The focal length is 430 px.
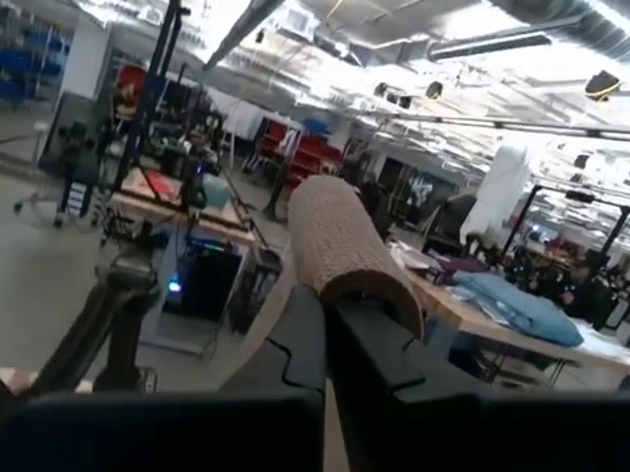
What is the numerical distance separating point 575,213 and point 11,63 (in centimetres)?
613.8

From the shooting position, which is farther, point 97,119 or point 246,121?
point 246,121

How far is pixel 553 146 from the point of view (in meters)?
4.749

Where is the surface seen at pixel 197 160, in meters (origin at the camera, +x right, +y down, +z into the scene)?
(-0.797, -0.510, 2.818)

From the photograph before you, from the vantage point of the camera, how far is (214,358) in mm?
2579

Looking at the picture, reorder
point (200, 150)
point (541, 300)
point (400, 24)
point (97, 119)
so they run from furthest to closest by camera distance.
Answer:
point (400, 24) → point (200, 150) → point (97, 119) → point (541, 300)

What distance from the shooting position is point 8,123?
498.7 centimetres

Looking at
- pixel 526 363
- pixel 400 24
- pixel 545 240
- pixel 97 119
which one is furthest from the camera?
pixel 400 24

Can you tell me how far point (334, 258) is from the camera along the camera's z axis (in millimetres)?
103

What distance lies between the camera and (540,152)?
4788 millimetres

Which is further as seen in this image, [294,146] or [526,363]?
[294,146]

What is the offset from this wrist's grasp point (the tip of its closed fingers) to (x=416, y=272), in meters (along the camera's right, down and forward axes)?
(0.472, 0.152, 1.947)

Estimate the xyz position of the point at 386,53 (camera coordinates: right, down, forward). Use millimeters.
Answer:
(818, -2127, 5007)

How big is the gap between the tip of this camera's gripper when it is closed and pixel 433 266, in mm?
2006

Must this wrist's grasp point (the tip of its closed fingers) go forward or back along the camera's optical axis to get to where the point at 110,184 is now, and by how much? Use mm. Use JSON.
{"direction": "forward", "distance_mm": 2037}

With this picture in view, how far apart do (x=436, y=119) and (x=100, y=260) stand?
404.7 cm

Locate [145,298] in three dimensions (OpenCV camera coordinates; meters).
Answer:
(-0.256, 0.094, 0.621)

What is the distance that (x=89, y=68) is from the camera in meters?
4.533

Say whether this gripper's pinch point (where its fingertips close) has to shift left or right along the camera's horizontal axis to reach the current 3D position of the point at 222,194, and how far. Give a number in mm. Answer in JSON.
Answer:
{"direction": "left", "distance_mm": 575}

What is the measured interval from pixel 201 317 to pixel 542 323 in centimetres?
207.7

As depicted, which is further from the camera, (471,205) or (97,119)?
(471,205)

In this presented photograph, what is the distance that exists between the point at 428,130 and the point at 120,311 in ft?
16.915

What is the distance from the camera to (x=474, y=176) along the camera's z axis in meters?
5.289

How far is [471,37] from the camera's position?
4.045 meters

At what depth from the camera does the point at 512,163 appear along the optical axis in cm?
451.0

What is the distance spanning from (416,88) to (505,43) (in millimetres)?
1570

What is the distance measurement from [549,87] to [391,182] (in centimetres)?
190.2
